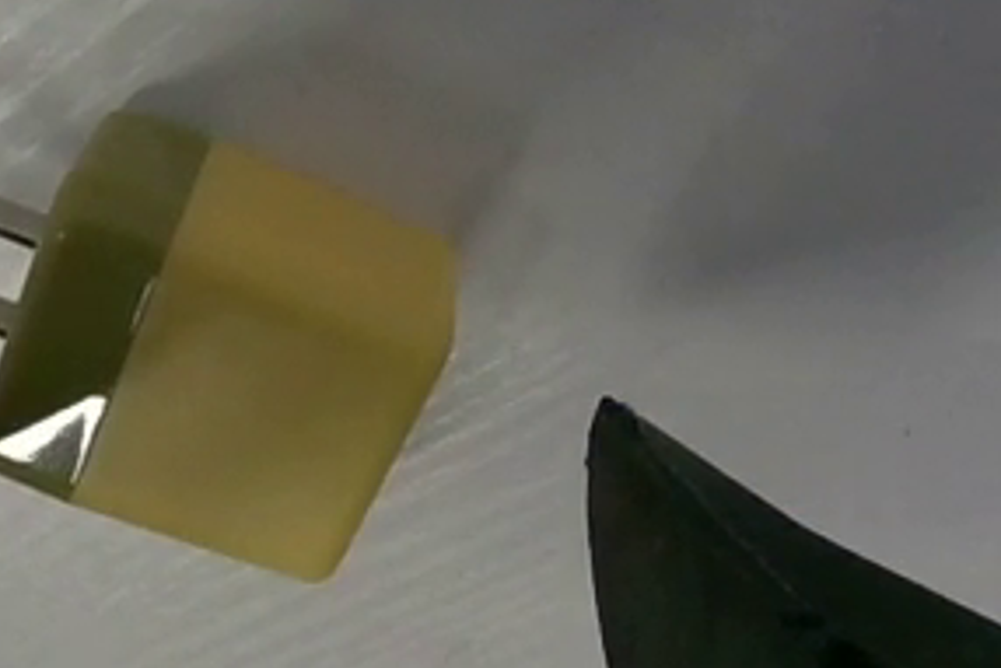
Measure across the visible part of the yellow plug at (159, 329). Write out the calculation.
Actual size: about 4.4 cm
Opposite edges: (93, 507), (230, 144)
Size in the image = sqrt((230 - 93)^2 + (507 - 144)^2) = 388 px
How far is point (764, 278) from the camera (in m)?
0.161
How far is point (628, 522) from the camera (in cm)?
13.0
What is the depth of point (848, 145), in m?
0.153
